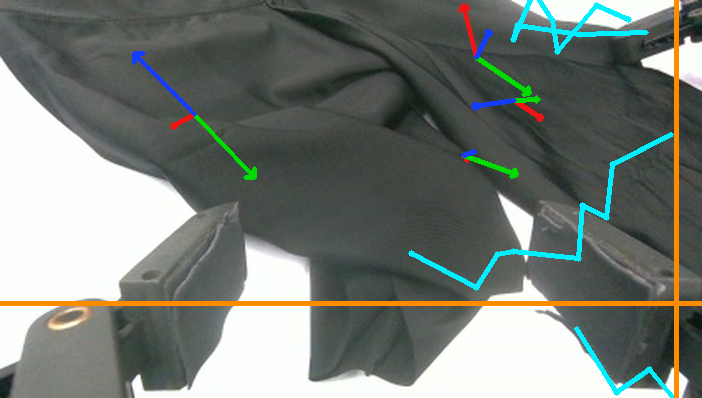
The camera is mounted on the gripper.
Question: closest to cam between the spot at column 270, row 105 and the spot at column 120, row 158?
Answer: the spot at column 120, row 158

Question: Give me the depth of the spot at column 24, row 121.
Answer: 0.180 m

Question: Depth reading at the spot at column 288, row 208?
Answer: 0.138 m

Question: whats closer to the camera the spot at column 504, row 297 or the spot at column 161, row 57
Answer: the spot at column 504, row 297

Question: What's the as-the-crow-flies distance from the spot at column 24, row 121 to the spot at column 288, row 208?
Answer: 0.153 m

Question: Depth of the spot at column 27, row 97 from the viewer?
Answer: 0.189 m

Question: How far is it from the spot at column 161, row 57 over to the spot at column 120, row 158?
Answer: 0.076 m

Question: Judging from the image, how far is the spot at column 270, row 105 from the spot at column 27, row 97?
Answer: 0.128 m

